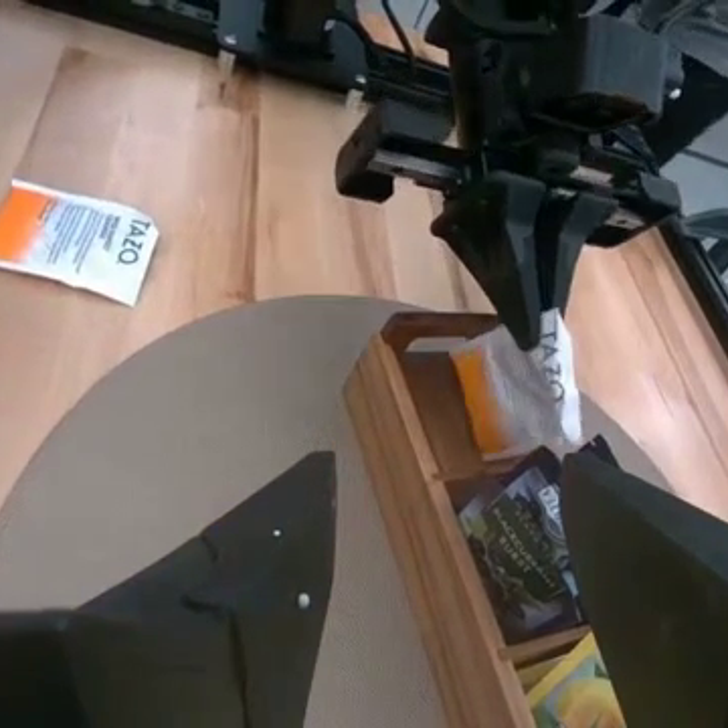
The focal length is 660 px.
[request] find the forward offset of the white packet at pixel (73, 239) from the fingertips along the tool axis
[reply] 10.1 inches
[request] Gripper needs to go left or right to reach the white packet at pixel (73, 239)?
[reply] left
